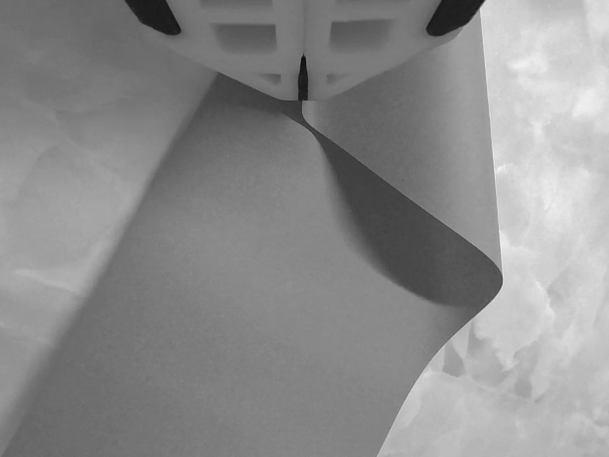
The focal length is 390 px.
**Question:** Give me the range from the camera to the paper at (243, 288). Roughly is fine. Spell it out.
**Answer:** Ten centimetres

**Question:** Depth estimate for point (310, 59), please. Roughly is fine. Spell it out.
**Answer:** Seven centimetres

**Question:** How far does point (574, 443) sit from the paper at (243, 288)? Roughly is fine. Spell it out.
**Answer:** Sixteen centimetres

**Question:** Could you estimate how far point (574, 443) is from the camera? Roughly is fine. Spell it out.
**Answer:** Sixteen centimetres

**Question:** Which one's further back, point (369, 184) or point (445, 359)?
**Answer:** Point (445, 359)

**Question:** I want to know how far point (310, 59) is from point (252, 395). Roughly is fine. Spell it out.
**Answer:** Eight centimetres

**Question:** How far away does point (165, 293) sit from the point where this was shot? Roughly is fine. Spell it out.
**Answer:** Nine centimetres

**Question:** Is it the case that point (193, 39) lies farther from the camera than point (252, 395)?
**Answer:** No

